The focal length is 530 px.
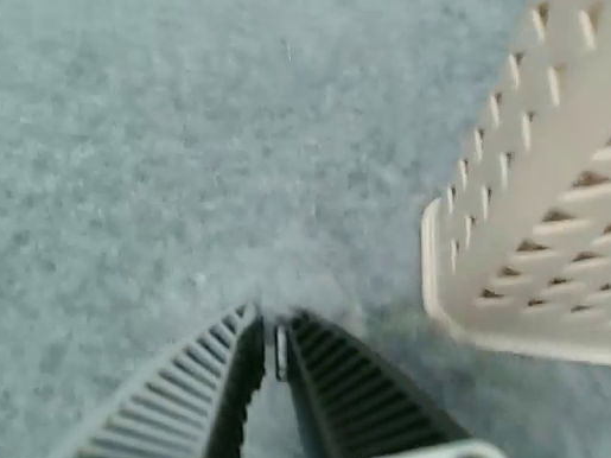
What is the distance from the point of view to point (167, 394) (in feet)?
0.294

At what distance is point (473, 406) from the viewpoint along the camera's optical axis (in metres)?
0.187

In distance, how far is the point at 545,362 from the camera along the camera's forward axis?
0.646ft

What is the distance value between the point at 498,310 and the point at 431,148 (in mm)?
99

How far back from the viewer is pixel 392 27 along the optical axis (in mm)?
297

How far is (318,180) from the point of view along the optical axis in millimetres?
234

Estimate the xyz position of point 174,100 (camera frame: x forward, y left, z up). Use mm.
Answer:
(252, 61, 60)

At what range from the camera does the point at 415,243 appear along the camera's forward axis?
0.222m

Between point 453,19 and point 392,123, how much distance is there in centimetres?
9.7

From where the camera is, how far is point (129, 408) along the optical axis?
86 millimetres

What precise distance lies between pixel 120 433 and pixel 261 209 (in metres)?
0.147

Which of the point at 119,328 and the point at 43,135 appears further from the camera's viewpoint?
the point at 43,135

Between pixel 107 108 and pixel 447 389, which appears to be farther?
pixel 107 108

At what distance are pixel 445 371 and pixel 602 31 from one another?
5.14 inches

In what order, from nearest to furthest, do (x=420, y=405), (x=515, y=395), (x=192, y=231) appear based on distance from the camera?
(x=420, y=405), (x=515, y=395), (x=192, y=231)

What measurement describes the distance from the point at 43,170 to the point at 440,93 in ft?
0.619

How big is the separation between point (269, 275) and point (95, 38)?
15.8 cm

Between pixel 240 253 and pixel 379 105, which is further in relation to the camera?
pixel 379 105

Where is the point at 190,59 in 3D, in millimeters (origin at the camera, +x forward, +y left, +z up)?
(267, 57, 84)

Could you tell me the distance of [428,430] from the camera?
0.266 feet

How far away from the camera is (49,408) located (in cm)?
17.7

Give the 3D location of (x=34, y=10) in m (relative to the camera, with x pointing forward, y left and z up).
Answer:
(0.278, 0.138, 0.112)

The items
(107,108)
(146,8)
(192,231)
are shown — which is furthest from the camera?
(146,8)
